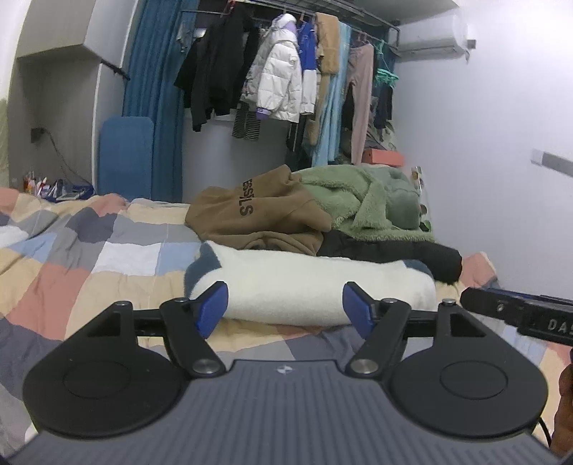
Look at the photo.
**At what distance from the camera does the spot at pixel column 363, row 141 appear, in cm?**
171.4 cm from the camera.

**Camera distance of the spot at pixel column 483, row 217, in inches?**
Its depth is about 57.4 in.

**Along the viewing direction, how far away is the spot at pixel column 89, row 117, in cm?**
It's about 120.4 cm away.

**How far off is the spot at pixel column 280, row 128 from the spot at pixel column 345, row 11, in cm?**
It's about 125.5 cm.

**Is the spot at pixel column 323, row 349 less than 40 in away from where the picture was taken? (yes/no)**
yes

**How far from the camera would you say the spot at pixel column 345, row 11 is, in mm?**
I'd estimate 1632 mm.

